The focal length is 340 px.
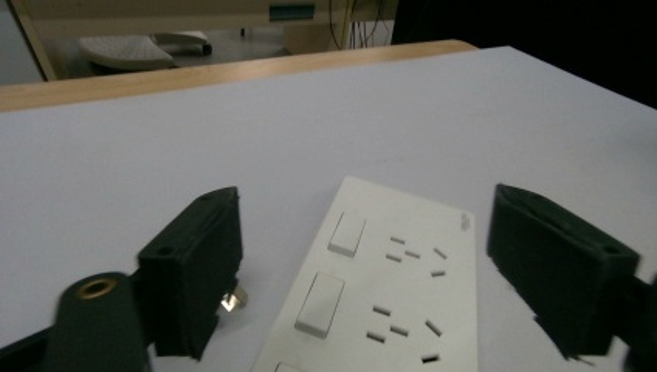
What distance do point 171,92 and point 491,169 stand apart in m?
0.30

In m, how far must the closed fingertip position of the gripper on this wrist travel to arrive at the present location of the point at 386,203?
0.09

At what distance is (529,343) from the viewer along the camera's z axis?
6.81 inches

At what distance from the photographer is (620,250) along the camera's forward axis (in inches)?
2.60

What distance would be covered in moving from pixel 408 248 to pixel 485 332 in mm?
59

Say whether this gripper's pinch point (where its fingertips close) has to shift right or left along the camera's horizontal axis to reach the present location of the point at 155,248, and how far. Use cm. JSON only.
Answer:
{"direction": "left", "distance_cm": 4.5}

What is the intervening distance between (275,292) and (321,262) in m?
0.03

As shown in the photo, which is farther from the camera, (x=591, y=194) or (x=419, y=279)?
(x=591, y=194)

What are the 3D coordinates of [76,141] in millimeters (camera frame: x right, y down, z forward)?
(-187, -33, 248)

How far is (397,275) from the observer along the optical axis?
0.542 feet

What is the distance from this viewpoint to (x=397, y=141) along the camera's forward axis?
0.30 m

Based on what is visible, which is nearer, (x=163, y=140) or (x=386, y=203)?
(x=386, y=203)

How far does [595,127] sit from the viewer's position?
0.38 metres

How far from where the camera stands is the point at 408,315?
15.0cm

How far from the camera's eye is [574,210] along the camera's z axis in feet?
0.86

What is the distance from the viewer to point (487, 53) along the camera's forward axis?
543mm

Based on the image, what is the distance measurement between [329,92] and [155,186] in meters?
0.21

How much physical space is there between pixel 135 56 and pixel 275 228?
5.341 feet

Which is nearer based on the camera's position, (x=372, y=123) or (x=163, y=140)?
(x=163, y=140)

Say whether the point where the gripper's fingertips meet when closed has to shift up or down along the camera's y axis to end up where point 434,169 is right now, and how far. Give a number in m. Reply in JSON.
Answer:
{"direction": "up", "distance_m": 0.021}

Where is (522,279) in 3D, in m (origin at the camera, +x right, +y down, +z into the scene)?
(0.050, 0.024, 0.086)

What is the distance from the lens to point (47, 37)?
1.06 meters

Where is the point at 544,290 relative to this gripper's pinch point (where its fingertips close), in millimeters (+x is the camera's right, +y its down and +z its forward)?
(41, 17, -35)

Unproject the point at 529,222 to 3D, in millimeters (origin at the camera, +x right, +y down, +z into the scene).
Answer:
(49, 9, 82)

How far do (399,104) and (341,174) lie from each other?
0.475 feet

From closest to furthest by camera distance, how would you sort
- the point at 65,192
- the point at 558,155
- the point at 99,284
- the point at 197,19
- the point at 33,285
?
the point at 99,284 → the point at 33,285 → the point at 65,192 → the point at 558,155 → the point at 197,19

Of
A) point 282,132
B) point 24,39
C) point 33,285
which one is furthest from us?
point 24,39
